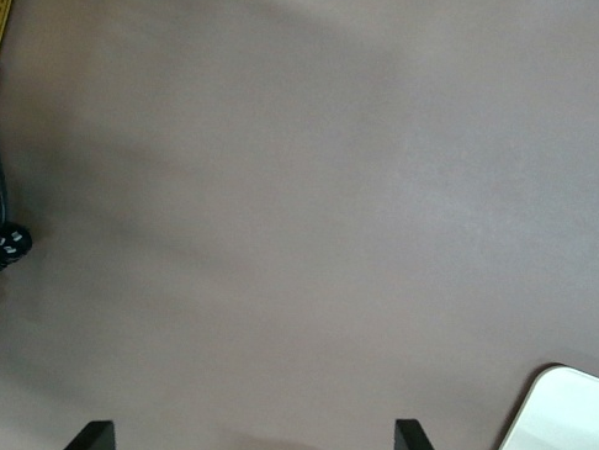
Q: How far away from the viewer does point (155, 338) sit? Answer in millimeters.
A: Around 549 mm
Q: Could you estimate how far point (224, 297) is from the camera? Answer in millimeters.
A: Around 538 mm
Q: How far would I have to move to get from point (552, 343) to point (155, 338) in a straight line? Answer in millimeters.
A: Around 451 mm
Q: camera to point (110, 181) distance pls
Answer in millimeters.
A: Around 533 mm
